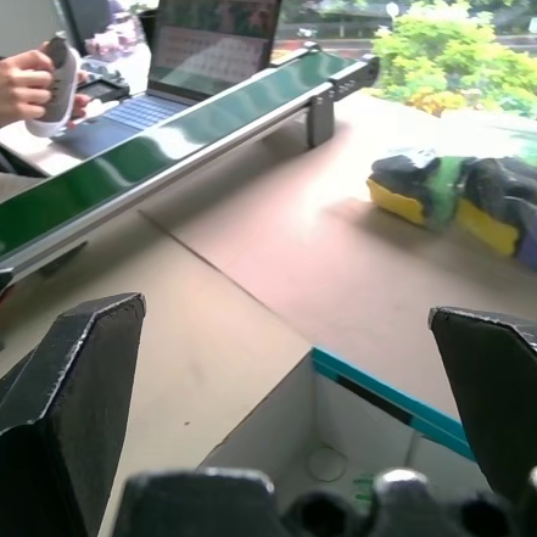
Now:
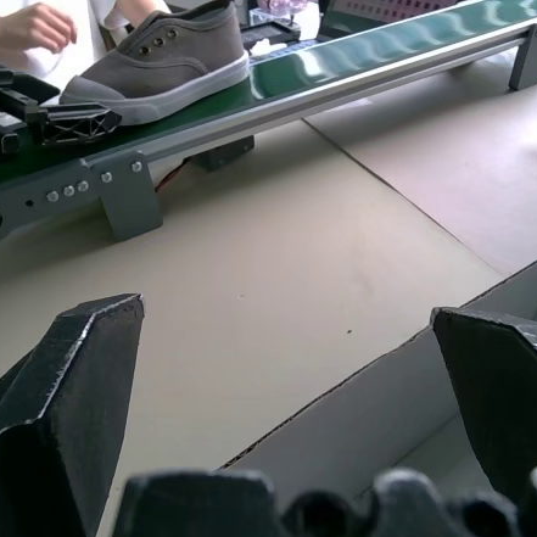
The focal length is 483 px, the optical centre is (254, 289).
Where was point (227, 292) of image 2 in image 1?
hidden
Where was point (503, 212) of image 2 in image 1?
[308, 276]
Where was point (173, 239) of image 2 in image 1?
[18, 360]
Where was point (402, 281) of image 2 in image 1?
[229, 364]
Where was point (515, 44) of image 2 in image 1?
[303, 112]
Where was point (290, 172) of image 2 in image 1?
[124, 264]
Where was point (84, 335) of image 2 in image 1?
on the gripper
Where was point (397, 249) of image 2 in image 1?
[224, 330]
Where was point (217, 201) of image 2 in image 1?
[57, 309]
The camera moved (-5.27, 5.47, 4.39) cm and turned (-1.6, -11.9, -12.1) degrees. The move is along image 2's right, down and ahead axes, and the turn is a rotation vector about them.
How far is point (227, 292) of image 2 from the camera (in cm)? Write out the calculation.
Match in image 1: hidden, so can't triangulate
Depth by eye ≈ 33.6 cm
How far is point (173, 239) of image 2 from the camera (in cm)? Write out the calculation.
Match in image 1: (18, 360)
Lens distortion: small
Without the rotation = (18, 360) rotated by (1.6, 11.9, 12.1) degrees = (125, 305)
Shift in y = 305 − 239 = 66 px
Pixels from centre = 305 − 289 = 16 px
Depth = (focal length × move down − pixels from centre × move ahead) / shift = (483 × 5.47 − 16 × 4.39) / 66 = (2642.01 − 70.24) / 66 = 2571.77 / 66 = 39.0 cm
